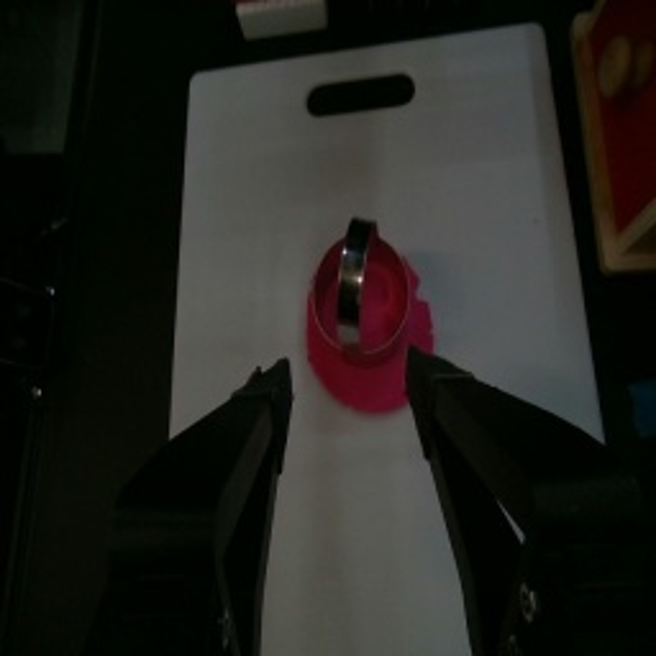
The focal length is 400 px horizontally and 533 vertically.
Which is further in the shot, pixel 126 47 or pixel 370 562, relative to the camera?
pixel 126 47

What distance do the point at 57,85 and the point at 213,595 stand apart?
42.8 centimetres

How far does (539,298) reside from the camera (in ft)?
0.890

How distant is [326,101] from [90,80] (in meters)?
0.222

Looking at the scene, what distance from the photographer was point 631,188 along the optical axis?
0.243 meters

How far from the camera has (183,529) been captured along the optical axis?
70 millimetres

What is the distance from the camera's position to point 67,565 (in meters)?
0.283

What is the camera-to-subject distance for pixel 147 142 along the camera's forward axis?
1.124ft

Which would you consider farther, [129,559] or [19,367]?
[19,367]

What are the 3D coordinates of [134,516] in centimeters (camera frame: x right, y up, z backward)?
(-3.4, -2.5, -7.1)

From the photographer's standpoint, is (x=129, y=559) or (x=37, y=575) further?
(x=37, y=575)

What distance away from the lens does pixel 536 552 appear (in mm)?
71

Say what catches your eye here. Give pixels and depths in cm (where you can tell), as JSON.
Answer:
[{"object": "pink dough", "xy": [372, 360]}, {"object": "white cutting board", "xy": [260, 206], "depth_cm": 31.5}, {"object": "metal cutter", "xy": [354, 278], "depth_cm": 21.9}]

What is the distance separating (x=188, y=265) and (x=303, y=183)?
103 millimetres

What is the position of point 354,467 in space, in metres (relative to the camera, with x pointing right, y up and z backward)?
(0.020, -0.070, -0.268)

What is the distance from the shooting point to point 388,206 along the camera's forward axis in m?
0.300

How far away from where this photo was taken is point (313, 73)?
1.084 ft

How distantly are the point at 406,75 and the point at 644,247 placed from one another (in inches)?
7.45
